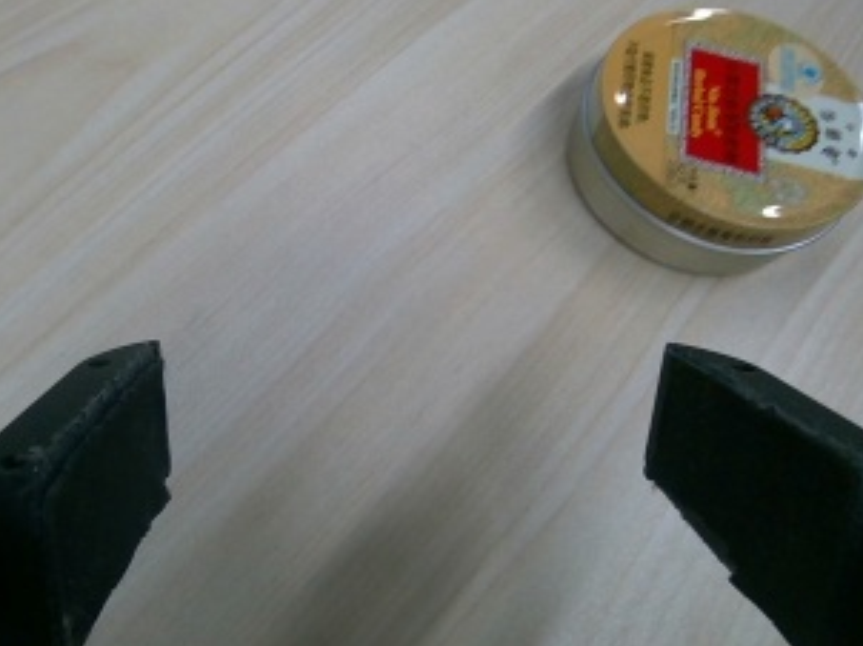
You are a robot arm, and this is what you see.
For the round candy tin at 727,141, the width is 6.6 centimetres.
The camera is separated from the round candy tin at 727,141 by 14.9 centimetres.
